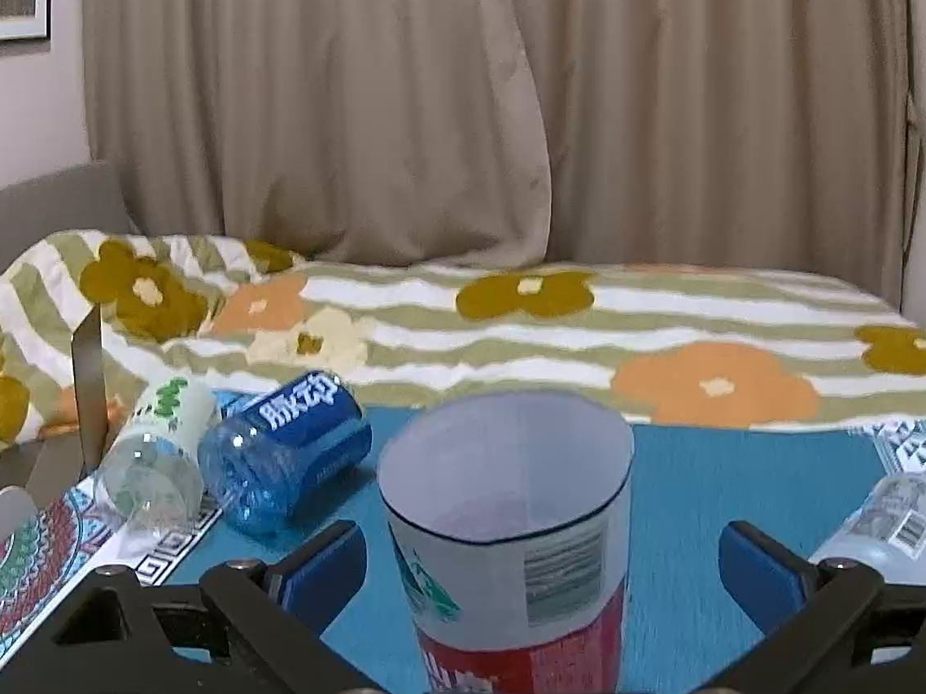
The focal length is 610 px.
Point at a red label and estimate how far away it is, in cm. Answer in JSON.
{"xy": [576, 665], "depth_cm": 13.8}
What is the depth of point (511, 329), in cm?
97.5
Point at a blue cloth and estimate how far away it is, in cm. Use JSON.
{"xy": [698, 481], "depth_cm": 32.6}
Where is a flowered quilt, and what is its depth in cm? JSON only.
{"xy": [671, 345], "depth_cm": 90.4}
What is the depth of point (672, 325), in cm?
96.3
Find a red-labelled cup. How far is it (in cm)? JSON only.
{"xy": [504, 492], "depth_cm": 12.6}
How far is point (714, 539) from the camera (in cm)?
28.2
